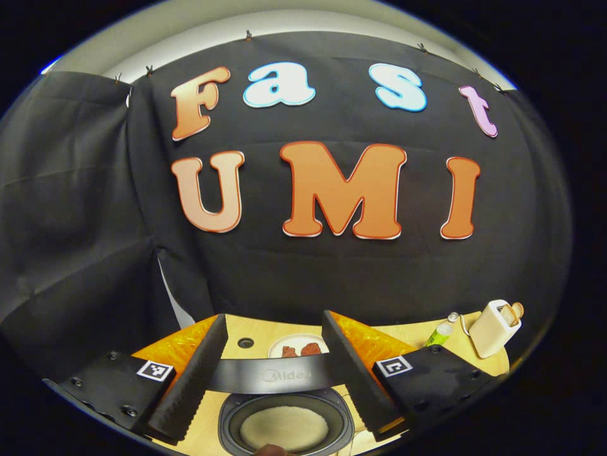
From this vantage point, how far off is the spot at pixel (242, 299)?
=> Its depth is about 77.4 cm.
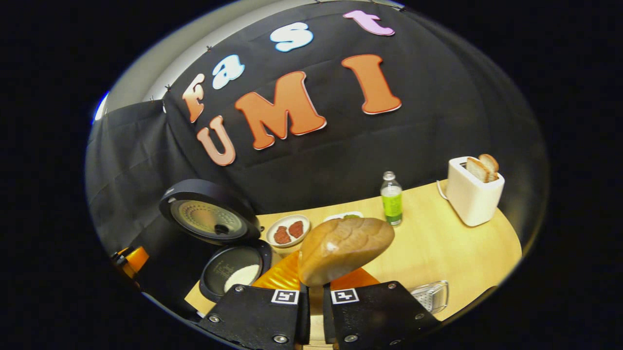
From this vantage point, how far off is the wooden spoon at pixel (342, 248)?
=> Its depth is about 6.8 cm.
